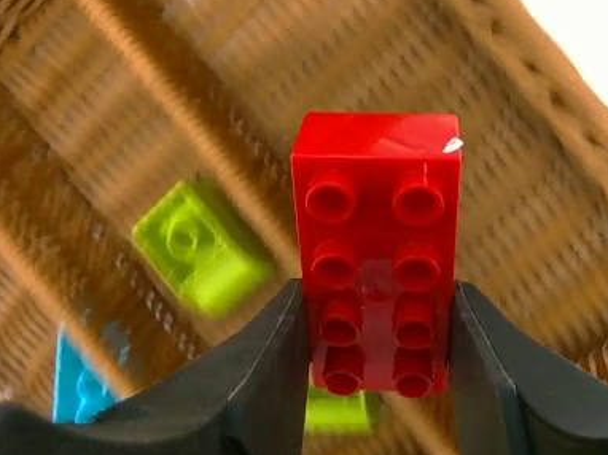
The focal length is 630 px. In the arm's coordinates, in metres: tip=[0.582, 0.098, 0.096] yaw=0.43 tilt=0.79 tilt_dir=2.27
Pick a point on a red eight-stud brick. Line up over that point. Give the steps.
Red eight-stud brick: at (378, 210)
Going straight down, the gripper lands at: (378, 292)
Offset right in the picture ≈ 0.007 m
Offset up in the picture ≈ 0.023 m
Picture right, in the arm's axes = (cos(yaw), sin(yaw)) = (cos(0.43), sin(0.43)) = (0.909, 0.417)
Picture up, in the arm's axes = (-sin(yaw), cos(yaw)) = (-0.417, 0.909)
Move = offset right * picture right + offset up * picture up = 0.007 * (0.909, 0.417) + 0.023 * (-0.417, 0.909) = (-0.003, 0.024) m
Target = tip + move = (0.582, 0.098) + (-0.003, 0.024) = (0.579, 0.122) m
Distance to move = sqrt((-0.003)^2 + 0.024^2) = 0.024 m
Lined up already (within 0.02 m)? 0.024 >= 0.02, so no
